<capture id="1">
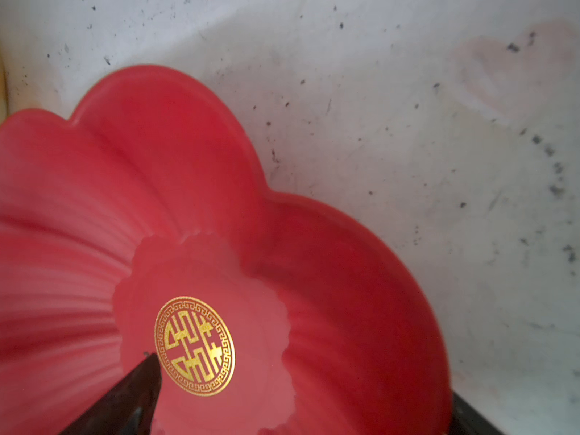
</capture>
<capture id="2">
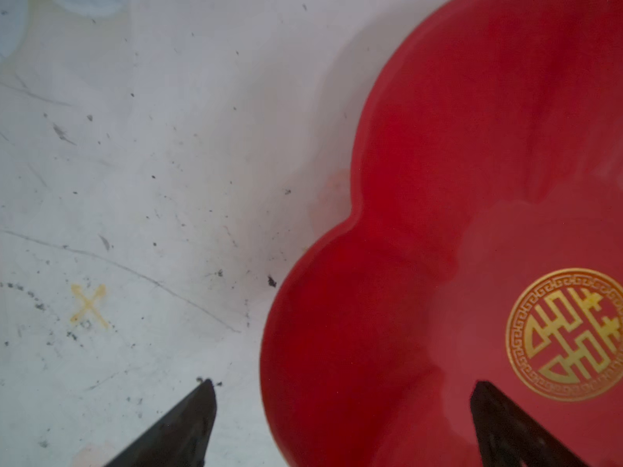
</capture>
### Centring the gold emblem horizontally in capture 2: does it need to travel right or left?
Left.

